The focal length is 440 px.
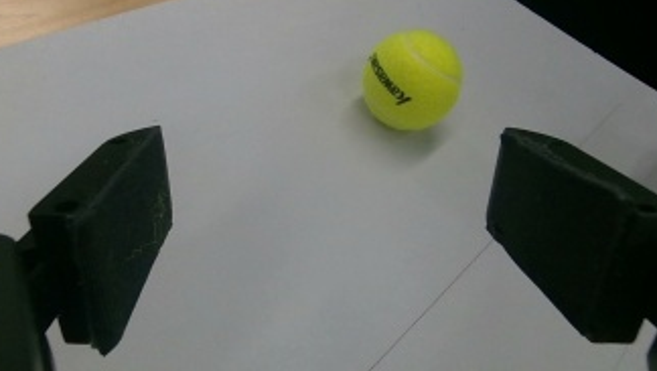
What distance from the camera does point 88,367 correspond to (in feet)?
0.590

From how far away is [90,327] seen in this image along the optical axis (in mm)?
75

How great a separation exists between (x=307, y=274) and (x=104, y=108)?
16.4cm

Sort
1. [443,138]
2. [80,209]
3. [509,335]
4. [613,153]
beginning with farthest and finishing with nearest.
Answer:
[613,153]
[443,138]
[509,335]
[80,209]

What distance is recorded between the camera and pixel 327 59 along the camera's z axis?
1.151 feet

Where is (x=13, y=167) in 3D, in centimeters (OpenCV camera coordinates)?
(-17.2, -1.0, 22.8)

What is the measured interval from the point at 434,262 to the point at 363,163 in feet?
0.258

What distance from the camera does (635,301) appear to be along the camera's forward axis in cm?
7.9

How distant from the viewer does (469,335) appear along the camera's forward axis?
239 millimetres

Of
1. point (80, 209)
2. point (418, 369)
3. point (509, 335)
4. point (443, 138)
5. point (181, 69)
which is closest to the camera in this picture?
point (80, 209)

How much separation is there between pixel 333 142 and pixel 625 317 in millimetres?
229

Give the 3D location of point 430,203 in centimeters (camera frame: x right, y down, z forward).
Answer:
(6.5, 1.2, 28.7)

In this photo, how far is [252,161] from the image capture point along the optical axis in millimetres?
270

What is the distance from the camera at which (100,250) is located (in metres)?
0.072

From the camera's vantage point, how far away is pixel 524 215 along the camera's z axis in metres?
0.097

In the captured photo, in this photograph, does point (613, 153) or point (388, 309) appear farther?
point (613, 153)

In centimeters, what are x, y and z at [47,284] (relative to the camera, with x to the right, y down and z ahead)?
(-4.7, 1.7, 7.0)

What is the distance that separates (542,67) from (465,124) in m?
0.140

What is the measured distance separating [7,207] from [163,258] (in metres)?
0.084

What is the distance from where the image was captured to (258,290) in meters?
0.221

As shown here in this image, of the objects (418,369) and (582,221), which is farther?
(418,369)

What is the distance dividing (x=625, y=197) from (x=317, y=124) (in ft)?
0.786

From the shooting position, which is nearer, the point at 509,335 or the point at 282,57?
the point at 509,335
